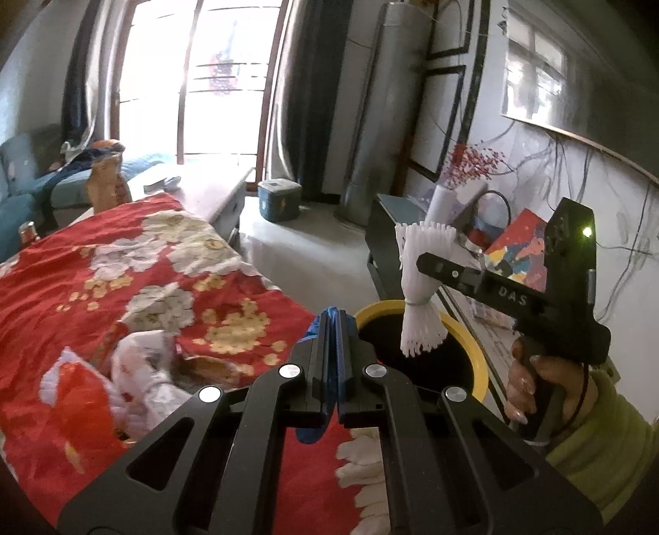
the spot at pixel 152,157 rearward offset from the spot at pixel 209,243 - 103.0 cm
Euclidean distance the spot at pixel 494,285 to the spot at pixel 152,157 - 209.3 cm
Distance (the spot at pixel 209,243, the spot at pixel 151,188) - 93.4 cm
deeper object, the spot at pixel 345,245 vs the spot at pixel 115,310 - The spot at pixel 345,245
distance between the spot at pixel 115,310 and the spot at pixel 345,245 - 148.7 cm
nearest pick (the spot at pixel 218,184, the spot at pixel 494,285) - The spot at pixel 494,285
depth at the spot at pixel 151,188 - 98.6 cm
